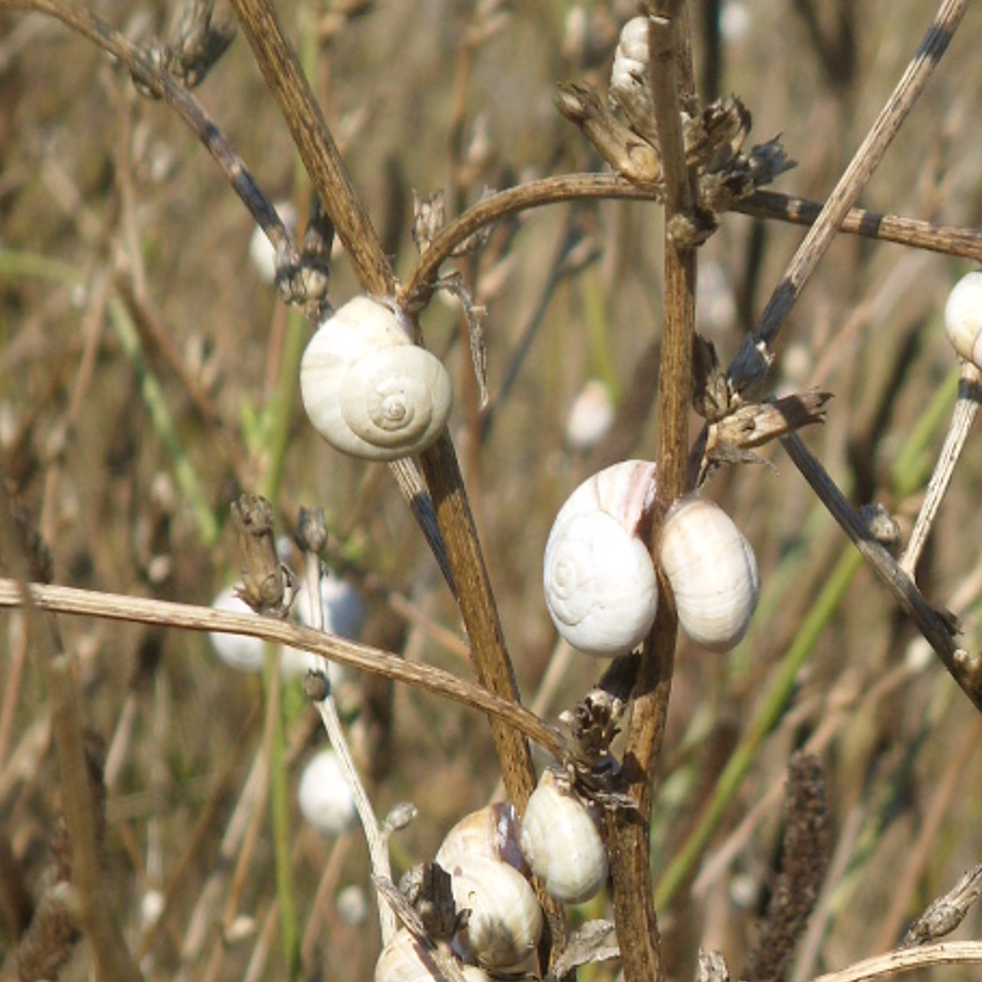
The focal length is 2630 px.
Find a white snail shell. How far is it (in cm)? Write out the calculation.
Location: (603, 562)
Opposite edges: (594, 648), (611, 467)
Size in the image = sqrt((611 - 594)**2 + (648 - 467)**2) = 182 px
True size ~ 1.5 cm
Distance from the camera = focal length * true size / size in the image = 2630 * 1.5 / 182 = 21.7 cm
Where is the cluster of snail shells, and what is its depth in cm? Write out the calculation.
Location: (629, 575)
Opposite edges: (547, 542), (756, 592)
Size in the image = sqrt((756 - 547)**2 + (592 - 542)**2) = 215 px
True size ~ 1.8 cm
Distance from the camera = focal length * true size / size in the image = 2630 * 1.8 / 215 = 22.0 cm
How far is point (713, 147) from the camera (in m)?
0.21
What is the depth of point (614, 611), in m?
0.22
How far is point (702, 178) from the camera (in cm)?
21.4
